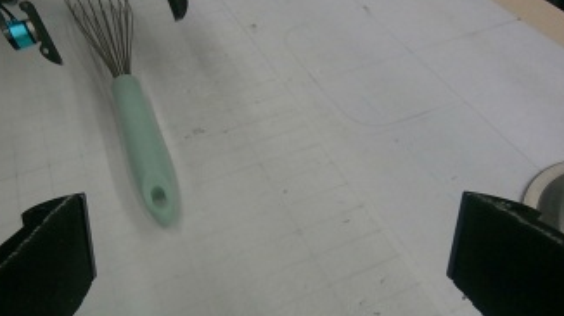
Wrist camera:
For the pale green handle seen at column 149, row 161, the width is 3 cm.
